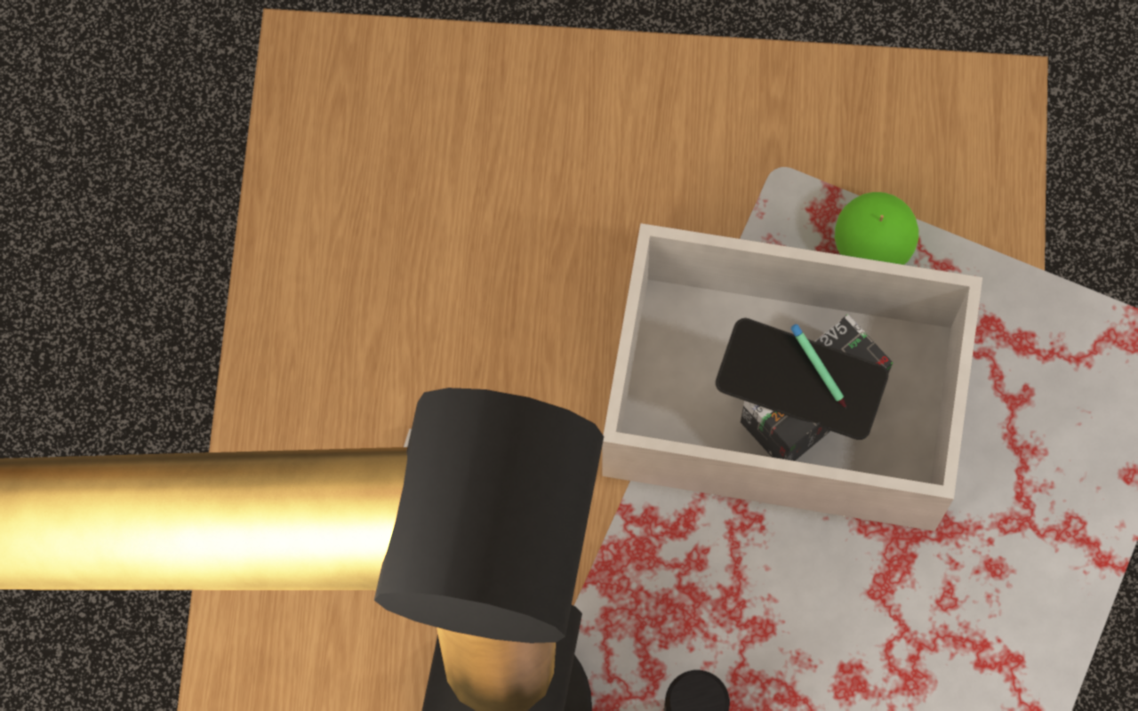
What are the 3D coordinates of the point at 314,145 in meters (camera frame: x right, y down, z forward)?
(-0.240, -0.198, 2.228)

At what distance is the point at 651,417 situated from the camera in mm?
2140

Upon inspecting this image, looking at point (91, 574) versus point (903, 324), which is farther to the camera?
point (903, 324)

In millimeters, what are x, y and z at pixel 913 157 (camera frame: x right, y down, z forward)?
(322, -185, 2215)

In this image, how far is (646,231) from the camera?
6.787 ft

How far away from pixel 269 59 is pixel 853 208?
57.4 centimetres

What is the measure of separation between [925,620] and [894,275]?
30.5cm

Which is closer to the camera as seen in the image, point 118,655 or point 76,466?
point 76,466

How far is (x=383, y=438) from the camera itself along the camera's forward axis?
214.2 centimetres

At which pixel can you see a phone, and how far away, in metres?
(796, 381), 2.057 metres

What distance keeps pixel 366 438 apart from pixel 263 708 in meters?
0.258

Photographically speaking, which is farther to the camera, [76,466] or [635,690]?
[635,690]

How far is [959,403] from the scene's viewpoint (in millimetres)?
2018

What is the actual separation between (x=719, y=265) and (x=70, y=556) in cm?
82.3

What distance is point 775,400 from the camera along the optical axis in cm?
205.5

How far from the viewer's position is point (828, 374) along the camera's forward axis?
6.713ft

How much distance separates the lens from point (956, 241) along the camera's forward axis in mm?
2189

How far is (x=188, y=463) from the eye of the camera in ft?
4.667
